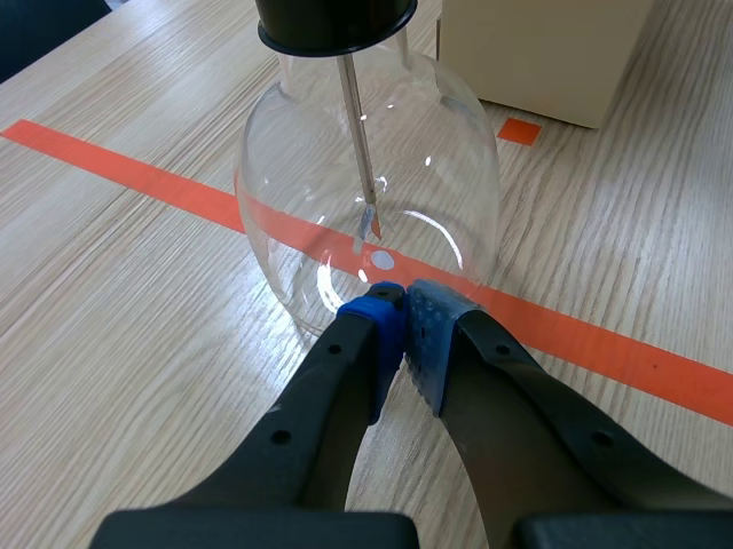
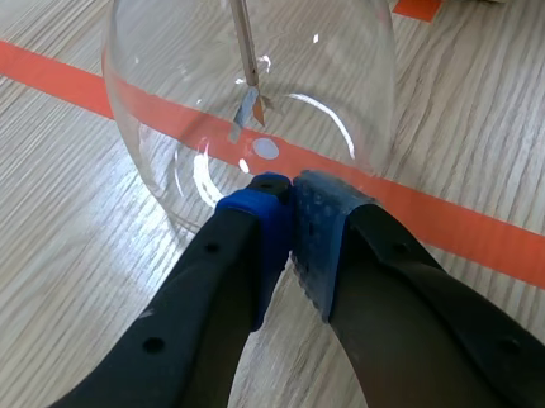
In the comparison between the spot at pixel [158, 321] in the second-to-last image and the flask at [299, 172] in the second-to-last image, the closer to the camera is the flask at [299, 172] in the second-to-last image.
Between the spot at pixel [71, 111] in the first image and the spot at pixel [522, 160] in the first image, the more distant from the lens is the spot at pixel [71, 111] in the first image.
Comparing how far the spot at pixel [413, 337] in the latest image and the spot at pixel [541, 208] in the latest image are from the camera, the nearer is the spot at pixel [413, 337] in the latest image.
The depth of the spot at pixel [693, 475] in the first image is 14.6 cm.
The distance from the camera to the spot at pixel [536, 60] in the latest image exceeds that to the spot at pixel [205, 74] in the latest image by 9.7 cm.
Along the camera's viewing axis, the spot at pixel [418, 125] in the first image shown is 12.8 cm out.
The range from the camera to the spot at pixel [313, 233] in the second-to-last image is 13.8 cm.
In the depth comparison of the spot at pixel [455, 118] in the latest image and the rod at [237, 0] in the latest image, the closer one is the rod at [237, 0] in the latest image.
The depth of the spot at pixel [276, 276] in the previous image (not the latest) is 15.7 cm.
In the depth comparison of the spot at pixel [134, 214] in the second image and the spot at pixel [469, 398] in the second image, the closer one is the spot at pixel [469, 398] in the second image.
